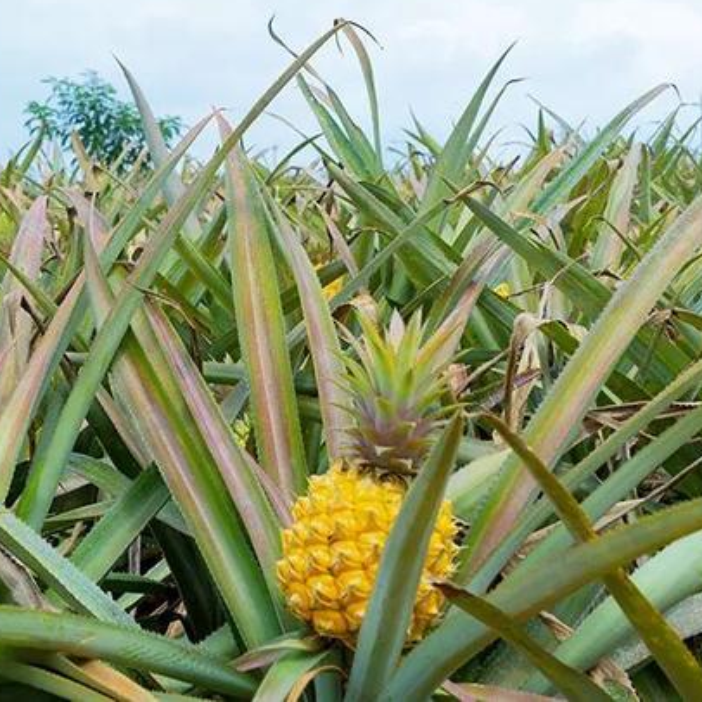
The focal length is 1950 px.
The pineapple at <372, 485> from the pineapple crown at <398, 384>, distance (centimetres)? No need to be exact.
8 centimetres
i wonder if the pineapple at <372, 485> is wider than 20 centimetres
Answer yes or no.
no
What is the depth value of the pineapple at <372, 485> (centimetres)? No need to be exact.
149 centimetres from the camera.
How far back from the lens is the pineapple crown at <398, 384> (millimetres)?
Roughly 1476 millimetres from the viewpoint.
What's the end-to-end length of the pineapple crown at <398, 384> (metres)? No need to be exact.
About 0.12 metres.
